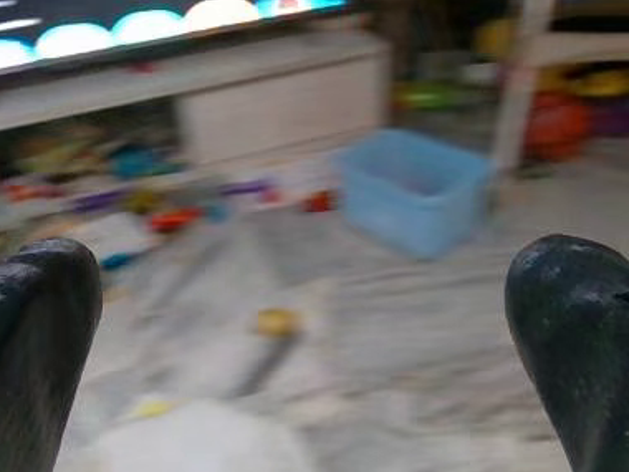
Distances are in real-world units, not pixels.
> Distance from point (310, 414) to point (522, 327)?
43.6 in
> Give me the range from the camera to point (95, 292).
3.9 in
> Which is further off, point (310, 414) or point (604, 351)?
point (310, 414)
> Depth estimate for point (93, 310), please.
3.9 in
> depth of point (588, 452)
3.2 in
> What's the depth to point (47, 250)?
3.5 in
> How far is it from point (588, 452) over to point (93, 310)?
2.7 in
